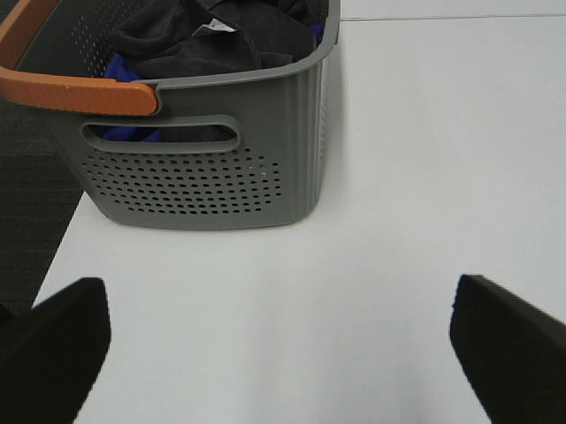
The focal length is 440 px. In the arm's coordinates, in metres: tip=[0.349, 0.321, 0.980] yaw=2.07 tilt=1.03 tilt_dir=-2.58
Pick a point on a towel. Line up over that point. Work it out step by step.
Towel: pixel (208, 40)
Where the gripper would land: below the picture
Error right in the picture: about -0.084 m
Error up in the picture: about 0.342 m
Picture right, in the arm's axes = (cos(yaw), sin(yaw)) = (cos(2.07), sin(2.07)) = (-0.479, 0.878)
Picture up, in the arm's axes = (-sin(yaw), cos(yaw)) = (-0.878, -0.479)
Move = error right * picture right + error up * picture up = -0.084 * (-0.479, 0.878) + 0.342 * (-0.878, -0.479) = (-0.260, -0.238) m
New position = tip + move = (0.349, 0.321) + (-0.260, -0.238) = (0.089, 0.083) m
Distance to move = sqrt((-0.260)^2 + (-0.238)^2) = 0.352 m
Lined up before moving (within 0.02 m)? 0.352 >= 0.02, so no
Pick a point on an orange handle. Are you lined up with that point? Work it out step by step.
Orange handle: pixel (75, 88)
Where the gripper would land: below the picture
Error right in the picture: about -0.142 m
Error up in the picture: about 0.185 m
Picture right, in the arm's axes = (cos(yaw), sin(yaw)) = (cos(2.07), sin(2.07)) = (-0.479, 0.878)
Picture up, in the arm's axes = (-sin(yaw), cos(yaw)) = (-0.878, -0.479)
Move = error right * picture right + error up * picture up = -0.142 * (-0.479, 0.878) + 0.185 * (-0.878, -0.479) = (-0.094, -0.213) m
New position = tip + move = (0.349, 0.321) + (-0.094, -0.213) = (0.255, 0.108) m
Distance to move = sqrt((-0.094)^2 + (-0.213)^2) = 0.233 m
Lined up (within 0.02 m)? 0.233 >= 0.02, so no
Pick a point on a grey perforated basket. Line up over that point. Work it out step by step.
Grey perforated basket: pixel (213, 181)
Where the gripper would land: below the picture
Error right in the picture: about -0.070 m
Error up in the picture: about 0.189 m
Picture right, in the arm's axes = (cos(yaw), sin(yaw)) = (cos(2.07), sin(2.07)) = (-0.479, 0.878)
Picture up, in the arm's axes = (-sin(yaw), cos(yaw)) = (-0.878, -0.479)
Move = error right * picture right + error up * picture up = -0.070 * (-0.479, 0.878) + 0.189 * (-0.878, -0.479) = (-0.132, -0.152) m
New position = tip + move = (0.349, 0.321) + (-0.132, -0.152) = (0.217, 0.169) m
Distance to move = sqrt((-0.132)^2 + (-0.152)^2) = 0.201 m
Lined up before moving (within 0.02 m)? 0.201 >= 0.02, so no
